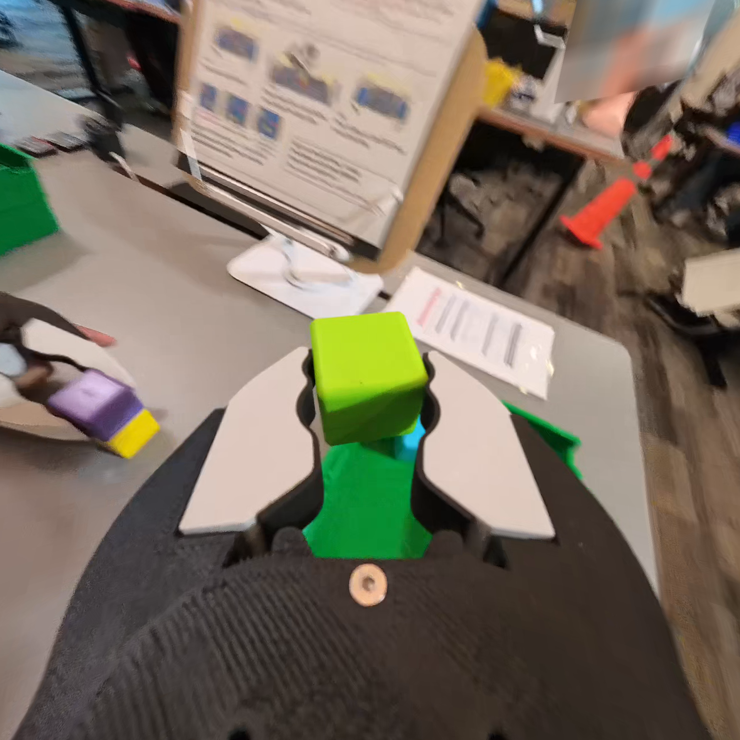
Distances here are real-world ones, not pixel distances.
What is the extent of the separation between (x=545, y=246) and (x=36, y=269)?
2752 millimetres

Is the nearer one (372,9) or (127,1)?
(372,9)

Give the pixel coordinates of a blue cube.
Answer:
(410,443)

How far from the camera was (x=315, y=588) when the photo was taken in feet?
0.163

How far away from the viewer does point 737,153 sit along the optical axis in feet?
8.498

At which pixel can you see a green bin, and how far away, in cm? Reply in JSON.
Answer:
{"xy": [360, 500], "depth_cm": 33.2}

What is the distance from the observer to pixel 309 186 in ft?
1.130

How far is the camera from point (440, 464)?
0.077m

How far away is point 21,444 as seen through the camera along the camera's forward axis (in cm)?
30.4

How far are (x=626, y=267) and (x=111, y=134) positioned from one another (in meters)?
3.085

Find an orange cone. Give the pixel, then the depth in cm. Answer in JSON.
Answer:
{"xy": [601, 209], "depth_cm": 233.5}

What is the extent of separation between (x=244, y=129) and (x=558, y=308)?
1.998 m

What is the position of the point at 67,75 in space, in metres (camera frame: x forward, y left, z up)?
(2.614, 2.546, 2.478)

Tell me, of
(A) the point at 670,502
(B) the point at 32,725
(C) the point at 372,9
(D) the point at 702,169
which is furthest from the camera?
(D) the point at 702,169

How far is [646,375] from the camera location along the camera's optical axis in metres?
1.650

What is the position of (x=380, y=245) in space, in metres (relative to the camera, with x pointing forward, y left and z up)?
(0.345, -0.012, 0.139)

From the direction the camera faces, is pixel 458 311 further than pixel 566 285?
No

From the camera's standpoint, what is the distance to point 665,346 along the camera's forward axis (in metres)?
1.847

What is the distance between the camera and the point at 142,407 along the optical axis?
29.9cm

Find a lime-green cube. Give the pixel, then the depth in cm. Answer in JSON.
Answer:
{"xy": [366, 373], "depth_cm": 11.5}

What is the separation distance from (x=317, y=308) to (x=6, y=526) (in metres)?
0.395

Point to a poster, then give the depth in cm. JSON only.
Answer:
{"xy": [313, 119], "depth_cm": 32.2}
